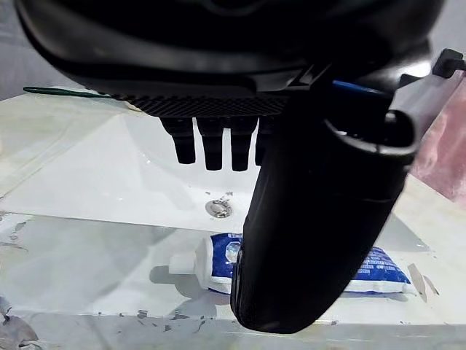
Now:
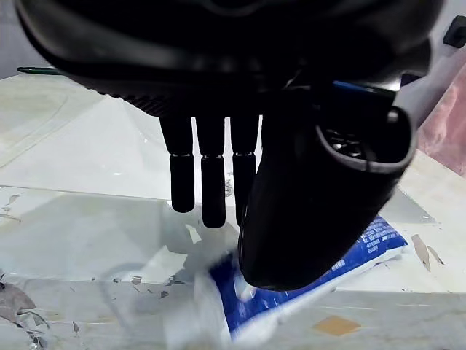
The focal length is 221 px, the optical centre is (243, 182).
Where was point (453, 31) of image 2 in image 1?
[441, 63]
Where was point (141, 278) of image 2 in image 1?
[147, 312]
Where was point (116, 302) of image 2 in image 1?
[120, 336]
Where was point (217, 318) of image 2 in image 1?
out of view
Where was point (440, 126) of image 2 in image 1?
[431, 151]
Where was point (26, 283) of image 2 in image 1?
[33, 316]
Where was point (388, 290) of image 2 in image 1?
[387, 322]
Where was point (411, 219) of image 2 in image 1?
[407, 246]
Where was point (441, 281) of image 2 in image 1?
[437, 311]
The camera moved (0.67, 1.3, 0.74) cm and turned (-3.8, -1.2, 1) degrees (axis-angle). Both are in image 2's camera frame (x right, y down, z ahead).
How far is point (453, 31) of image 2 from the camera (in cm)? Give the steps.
In image 1: (441, 63)
Lens distortion: small
Without the rotation = (441, 63) rotated by (3.8, 1.2, -1) degrees = (455, 37)
Shift in y = 37 - 31 = 6 px, too small to triangulate
Depth ≈ 51.2 cm
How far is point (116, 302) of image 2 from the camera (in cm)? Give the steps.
In image 1: (120, 336)
Lens distortion: small
Without the rotation = (120, 336) rotated by (3.8, 1.2, -1) degrees = (133, 316)
Shift in x = 133 - 116 = 17 px
Pixels from centre = 133 - 243 = -110 px
Depth = (focal length × move right - pixels from centre × move ahead) / shift = (221 × 0.67 - (-110) × 0.74) / 17 = (148.07 - (-81.4)) / 17 = 229.47 / 17 = 13.5 cm
